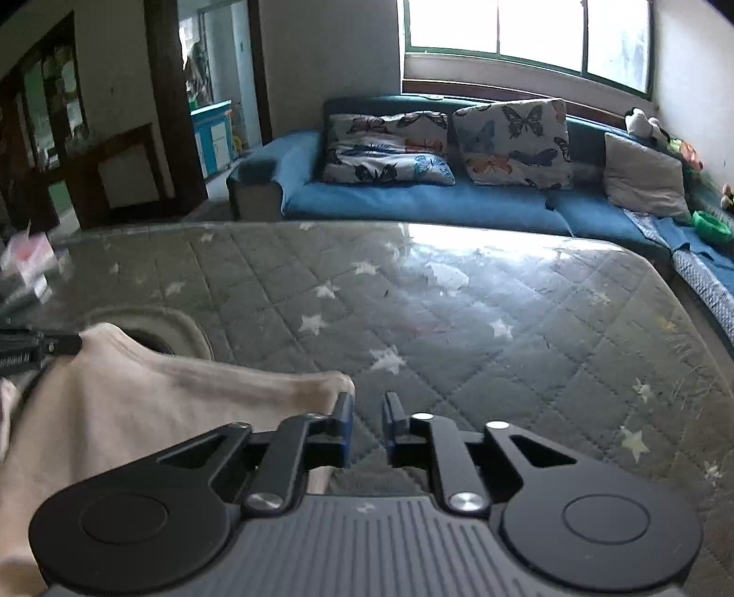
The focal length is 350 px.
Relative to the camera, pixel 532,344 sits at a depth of 0.25 meters.
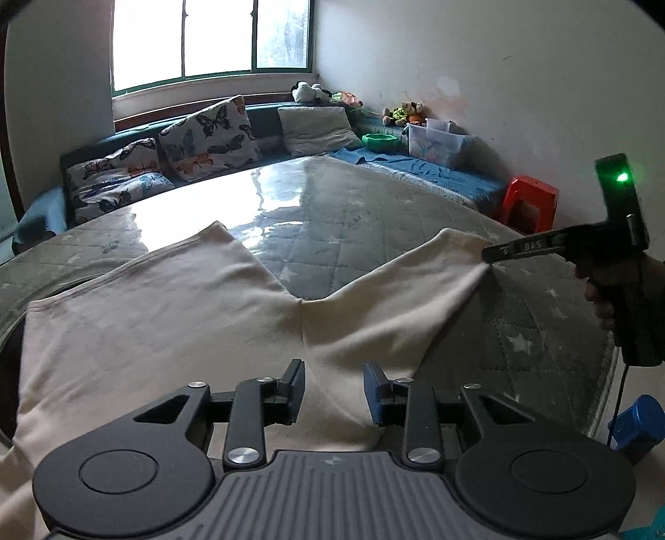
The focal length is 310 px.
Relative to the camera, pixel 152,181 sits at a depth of 1.43 meters.
